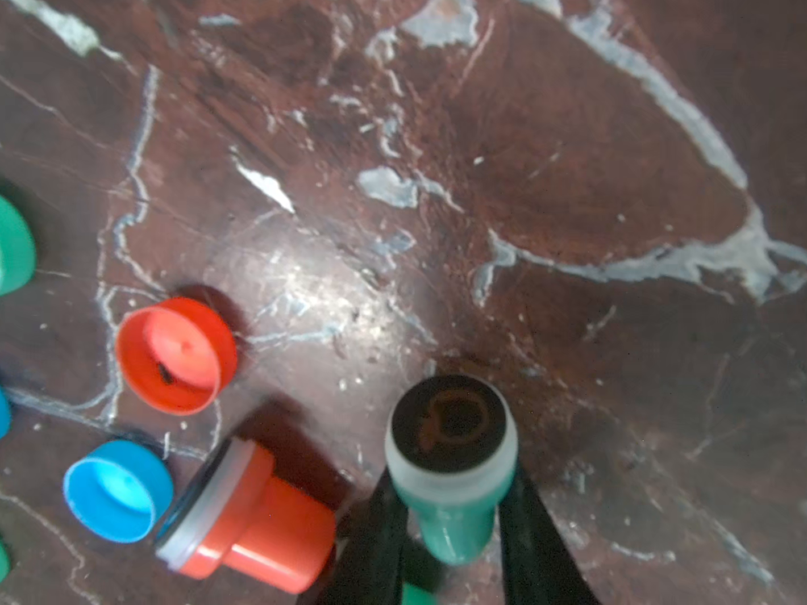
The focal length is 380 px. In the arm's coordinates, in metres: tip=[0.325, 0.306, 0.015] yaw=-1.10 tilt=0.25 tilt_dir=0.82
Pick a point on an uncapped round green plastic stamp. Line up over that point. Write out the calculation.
Uncapped round green plastic stamp: at (451, 472)
Spot straight below the gripper: (453, 477)
Gap right in the picture ≈ 0.002 m
Gap up in the picture ≈ 0.020 m
Picture right, in the arm's axes = (cos(yaw), sin(yaw)) = (cos(-1.10), sin(-1.10)) = (0.454, -0.891)
Picture up, in the arm's axes = (-sin(yaw), cos(yaw)) = (0.891, 0.454)
Move = gap right × picture right + gap up × picture up = 0.002 × (0.454, -0.891) + 0.020 × (0.891, 0.454) = (0.019, 0.007) m
Target = tip + move = (0.325, 0.306) + (0.019, 0.007) = (0.344, 0.313) m
Length of the move = √(0.019² + 0.007²) = 0.02025 m
Lined up already (within 0.02 m)? 0.02025 ≥ 0.02, so no
